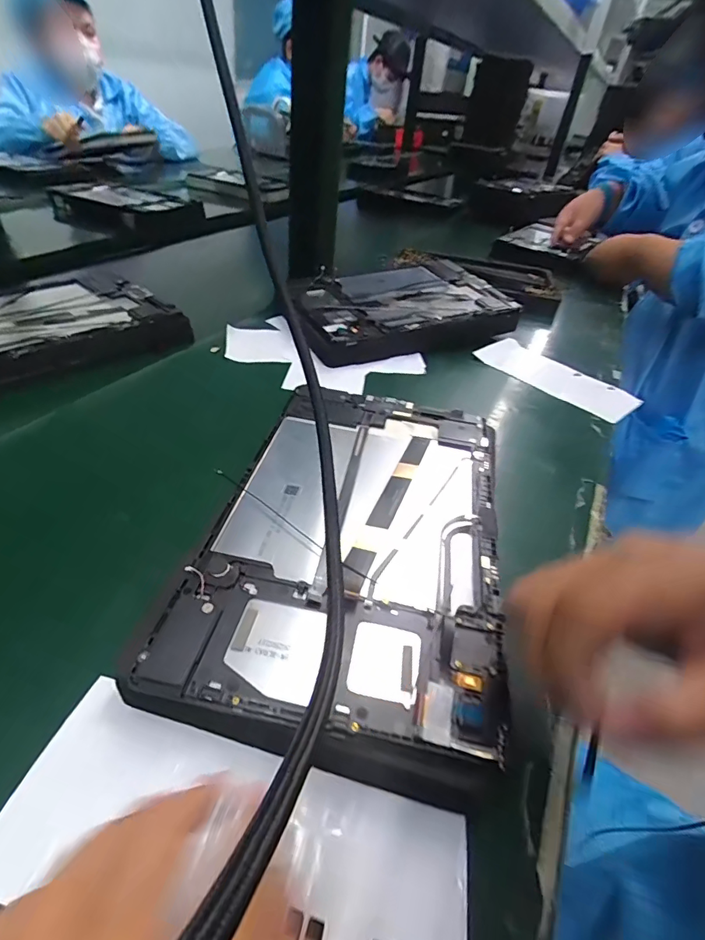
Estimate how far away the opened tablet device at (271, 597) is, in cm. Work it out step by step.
Opposite edges: (326, 391), (326, 771)
Real size ≈ 21.9 cm
Size in pixels = 771 - 391 = 380 px
Focal length ≈ 450 px
Depth = focal length · real size / size in pixels = 450 · 21.9 / 380 = 25.9 cm
